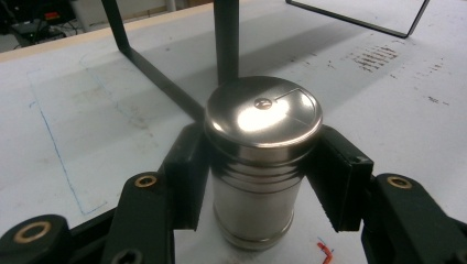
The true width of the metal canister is 0.030m.
